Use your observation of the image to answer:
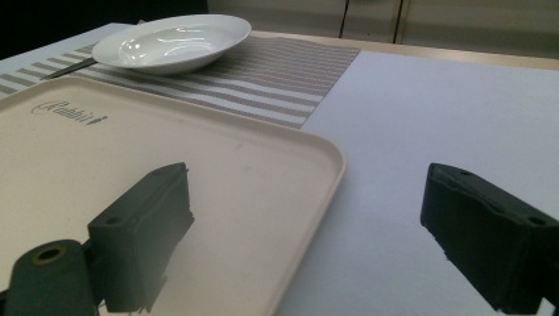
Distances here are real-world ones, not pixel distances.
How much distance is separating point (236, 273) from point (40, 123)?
27.7 centimetres

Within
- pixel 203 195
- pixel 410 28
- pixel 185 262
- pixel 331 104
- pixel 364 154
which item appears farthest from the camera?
pixel 410 28

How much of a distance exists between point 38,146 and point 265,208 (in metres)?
0.23

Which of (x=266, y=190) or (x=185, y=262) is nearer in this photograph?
(x=185, y=262)

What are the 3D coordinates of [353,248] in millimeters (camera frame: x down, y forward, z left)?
(53, 168, -44)

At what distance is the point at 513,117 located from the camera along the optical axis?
0.839 feet

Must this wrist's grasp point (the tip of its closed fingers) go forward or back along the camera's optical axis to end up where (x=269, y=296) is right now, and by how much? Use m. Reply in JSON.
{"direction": "forward", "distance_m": 0.035}

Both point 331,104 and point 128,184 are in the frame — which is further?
point 331,104

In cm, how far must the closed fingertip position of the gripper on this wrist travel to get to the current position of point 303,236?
7.2

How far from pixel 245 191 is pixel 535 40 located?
58.20 inches

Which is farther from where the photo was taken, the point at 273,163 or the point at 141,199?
the point at 273,163

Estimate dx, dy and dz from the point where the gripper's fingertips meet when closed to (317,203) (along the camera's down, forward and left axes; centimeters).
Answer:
(2.4, 7.9, -1.7)

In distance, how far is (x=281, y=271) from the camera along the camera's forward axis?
157mm

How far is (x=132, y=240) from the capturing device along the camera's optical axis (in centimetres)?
6.4

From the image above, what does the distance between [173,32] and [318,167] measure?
0.37m

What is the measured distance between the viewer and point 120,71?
1.279 feet

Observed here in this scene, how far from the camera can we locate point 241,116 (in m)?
0.26

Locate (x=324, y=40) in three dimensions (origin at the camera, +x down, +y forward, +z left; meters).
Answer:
(-0.178, 0.432, -0.069)

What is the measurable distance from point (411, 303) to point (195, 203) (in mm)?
142

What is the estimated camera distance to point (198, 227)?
0.598 ft

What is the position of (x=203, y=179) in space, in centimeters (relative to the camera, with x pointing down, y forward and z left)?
(1.6, 21.3, 5.6)

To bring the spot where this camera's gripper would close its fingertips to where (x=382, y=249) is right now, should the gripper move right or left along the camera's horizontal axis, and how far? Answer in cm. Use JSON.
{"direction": "right", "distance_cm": 5.2}

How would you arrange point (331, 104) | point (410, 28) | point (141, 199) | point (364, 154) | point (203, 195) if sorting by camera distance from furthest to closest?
point (410, 28) > point (331, 104) > point (364, 154) > point (203, 195) > point (141, 199)

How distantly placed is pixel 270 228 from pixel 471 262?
0.385 ft

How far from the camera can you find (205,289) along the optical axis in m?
0.15

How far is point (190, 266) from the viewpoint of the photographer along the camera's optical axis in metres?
0.16

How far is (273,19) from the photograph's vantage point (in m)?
1.55
